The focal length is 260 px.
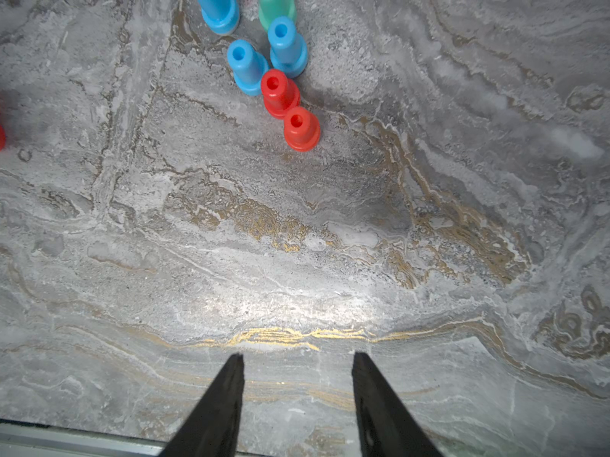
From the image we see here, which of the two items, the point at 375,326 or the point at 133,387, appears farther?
the point at 133,387

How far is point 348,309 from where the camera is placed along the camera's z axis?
20.3cm

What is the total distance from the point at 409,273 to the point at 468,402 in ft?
0.34

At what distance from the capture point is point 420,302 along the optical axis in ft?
0.64

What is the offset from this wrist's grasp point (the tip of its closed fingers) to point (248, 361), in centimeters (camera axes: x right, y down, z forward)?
(-4.7, 5.6, 12.2)

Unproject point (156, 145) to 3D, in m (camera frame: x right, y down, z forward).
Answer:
(-0.122, -0.063, 0.207)

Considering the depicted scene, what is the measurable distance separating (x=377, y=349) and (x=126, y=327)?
0.716 feet

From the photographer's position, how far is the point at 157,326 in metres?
0.23

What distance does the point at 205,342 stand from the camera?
22.1 centimetres

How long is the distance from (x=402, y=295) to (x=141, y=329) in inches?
8.82

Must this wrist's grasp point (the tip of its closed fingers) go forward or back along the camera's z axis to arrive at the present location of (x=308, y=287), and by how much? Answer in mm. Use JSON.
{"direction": "forward", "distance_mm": 109}

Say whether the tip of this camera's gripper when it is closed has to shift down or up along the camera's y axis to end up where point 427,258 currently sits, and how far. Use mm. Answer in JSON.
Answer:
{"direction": "up", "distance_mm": 28}

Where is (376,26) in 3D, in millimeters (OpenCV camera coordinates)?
(50, -132, 179)

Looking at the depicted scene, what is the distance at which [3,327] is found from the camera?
0.800ft

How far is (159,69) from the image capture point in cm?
20.0

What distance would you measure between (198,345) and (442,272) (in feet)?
0.68

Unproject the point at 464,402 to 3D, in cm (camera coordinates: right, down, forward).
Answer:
(12.2, 12.4, 20.1)

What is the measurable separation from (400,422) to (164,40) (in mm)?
262

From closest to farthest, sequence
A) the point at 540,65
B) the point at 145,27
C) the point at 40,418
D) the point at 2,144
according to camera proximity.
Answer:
the point at 540,65, the point at 145,27, the point at 2,144, the point at 40,418

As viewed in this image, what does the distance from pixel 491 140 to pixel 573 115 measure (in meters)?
0.05

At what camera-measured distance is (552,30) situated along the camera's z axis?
16.7 cm

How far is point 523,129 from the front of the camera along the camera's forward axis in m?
0.17

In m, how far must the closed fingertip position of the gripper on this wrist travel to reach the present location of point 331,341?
0.12

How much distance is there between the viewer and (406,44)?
17.8 centimetres

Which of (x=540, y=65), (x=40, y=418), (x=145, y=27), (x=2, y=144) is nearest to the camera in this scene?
(x=540, y=65)

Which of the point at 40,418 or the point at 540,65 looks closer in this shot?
the point at 540,65
